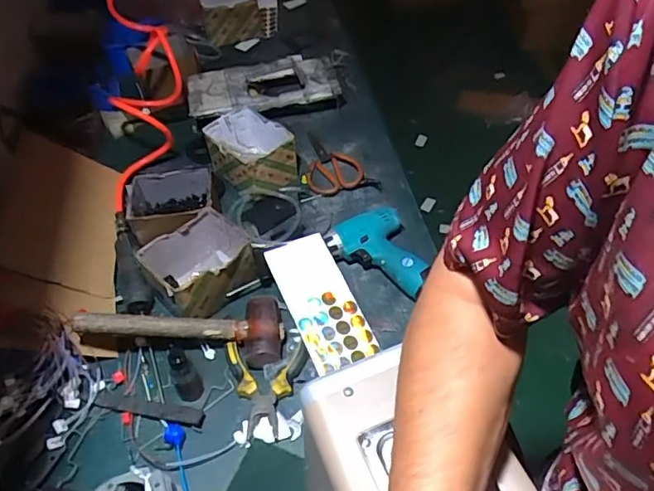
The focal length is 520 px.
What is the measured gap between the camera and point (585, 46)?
245mm

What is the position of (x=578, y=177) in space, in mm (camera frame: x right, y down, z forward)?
(125, -34, 261)

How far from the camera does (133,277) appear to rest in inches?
31.45

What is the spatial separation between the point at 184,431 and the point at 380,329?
30.8 cm

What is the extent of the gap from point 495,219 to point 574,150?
7.0cm

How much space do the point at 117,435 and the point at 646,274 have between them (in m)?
0.665

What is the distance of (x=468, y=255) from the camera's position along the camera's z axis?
0.330 meters

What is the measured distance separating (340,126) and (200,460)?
28.91 inches

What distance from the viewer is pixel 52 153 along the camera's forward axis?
2.973 feet

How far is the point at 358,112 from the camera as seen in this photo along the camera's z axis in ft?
3.815

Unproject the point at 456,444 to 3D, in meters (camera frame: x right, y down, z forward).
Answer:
(0.078, 0.121, 0.318)

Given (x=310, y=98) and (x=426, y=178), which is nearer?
(x=310, y=98)

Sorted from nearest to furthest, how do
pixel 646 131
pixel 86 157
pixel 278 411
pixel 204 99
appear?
pixel 646 131 → pixel 278 411 → pixel 86 157 → pixel 204 99

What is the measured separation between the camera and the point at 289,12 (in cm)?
150.4

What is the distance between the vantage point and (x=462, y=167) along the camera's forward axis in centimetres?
228.8

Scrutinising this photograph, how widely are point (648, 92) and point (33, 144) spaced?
942mm

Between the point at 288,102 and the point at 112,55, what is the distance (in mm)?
393

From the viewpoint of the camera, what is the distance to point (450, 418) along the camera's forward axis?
0.324 metres

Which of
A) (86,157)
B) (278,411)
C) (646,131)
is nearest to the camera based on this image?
(646,131)

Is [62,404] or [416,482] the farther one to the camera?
[62,404]

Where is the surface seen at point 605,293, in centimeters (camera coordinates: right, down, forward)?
(12.4, 2.1, 23.4)

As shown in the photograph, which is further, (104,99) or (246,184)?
(104,99)

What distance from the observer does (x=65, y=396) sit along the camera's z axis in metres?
0.711
